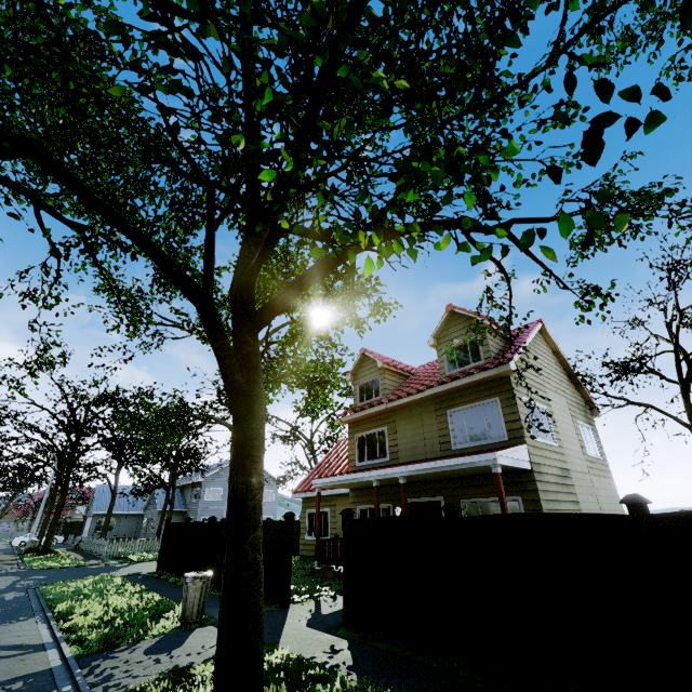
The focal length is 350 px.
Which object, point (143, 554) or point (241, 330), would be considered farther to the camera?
point (143, 554)

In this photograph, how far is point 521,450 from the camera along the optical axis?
9.99 meters

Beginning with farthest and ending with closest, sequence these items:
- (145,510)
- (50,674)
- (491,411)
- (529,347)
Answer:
(145,510)
(529,347)
(491,411)
(50,674)

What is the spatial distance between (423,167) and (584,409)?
1716 centimetres

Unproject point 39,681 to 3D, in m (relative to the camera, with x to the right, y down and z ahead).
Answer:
(-4.79, 5.25, 5.41)

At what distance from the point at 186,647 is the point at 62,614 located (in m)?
5.35

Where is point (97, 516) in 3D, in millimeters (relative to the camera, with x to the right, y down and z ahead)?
(-30010, 20595, 41844)

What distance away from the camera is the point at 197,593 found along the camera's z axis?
801 cm

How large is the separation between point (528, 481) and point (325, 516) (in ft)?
35.2

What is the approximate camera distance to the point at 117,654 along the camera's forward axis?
634cm

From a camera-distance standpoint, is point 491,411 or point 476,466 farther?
point 491,411

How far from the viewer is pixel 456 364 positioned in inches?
512

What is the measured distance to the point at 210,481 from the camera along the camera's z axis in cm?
4031

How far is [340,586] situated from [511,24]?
12.9 metres

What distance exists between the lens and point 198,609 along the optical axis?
7.93m

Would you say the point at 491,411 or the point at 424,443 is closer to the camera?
the point at 491,411

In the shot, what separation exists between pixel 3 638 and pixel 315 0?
1239cm

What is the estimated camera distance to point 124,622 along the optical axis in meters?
7.87

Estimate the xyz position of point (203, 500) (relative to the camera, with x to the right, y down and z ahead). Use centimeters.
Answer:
(-1610, 1745, 3919)

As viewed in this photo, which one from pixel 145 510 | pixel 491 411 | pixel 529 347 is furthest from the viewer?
pixel 145 510

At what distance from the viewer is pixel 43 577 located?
16.0 meters

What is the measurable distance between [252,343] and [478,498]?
890cm

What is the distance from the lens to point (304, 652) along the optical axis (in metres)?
6.00
